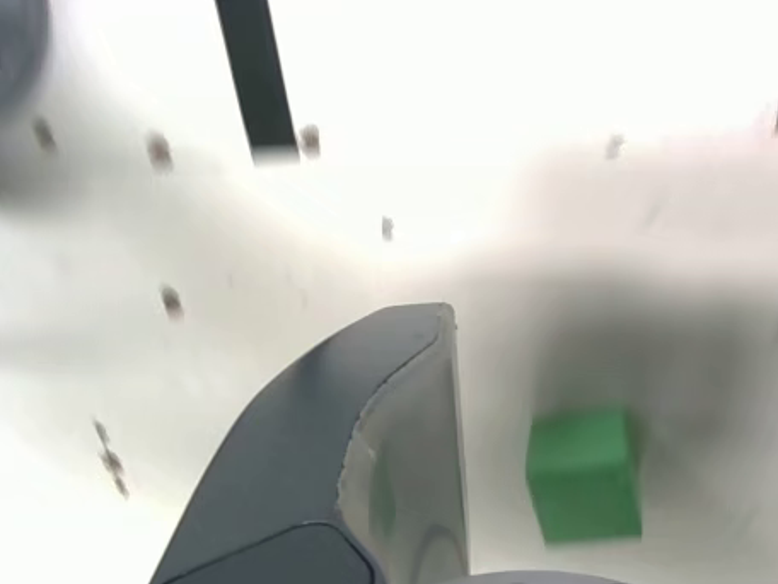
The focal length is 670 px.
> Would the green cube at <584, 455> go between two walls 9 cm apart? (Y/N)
Y
